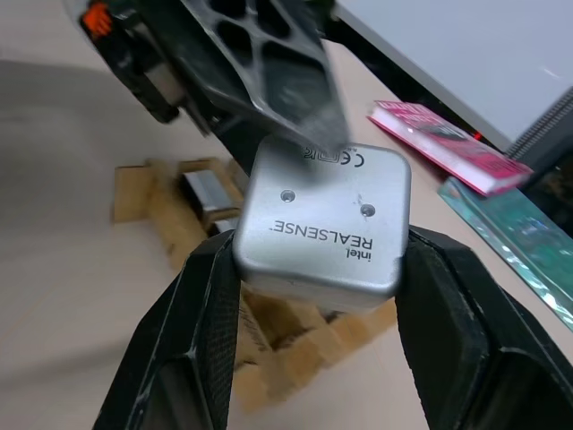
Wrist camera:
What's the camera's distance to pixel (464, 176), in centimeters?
47.3 cm.

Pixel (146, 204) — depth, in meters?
0.249 m.

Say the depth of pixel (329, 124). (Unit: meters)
0.084 m.

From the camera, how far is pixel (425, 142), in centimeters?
50.5 cm.

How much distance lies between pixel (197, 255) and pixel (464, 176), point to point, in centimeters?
47.4 cm.

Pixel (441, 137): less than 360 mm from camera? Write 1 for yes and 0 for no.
0

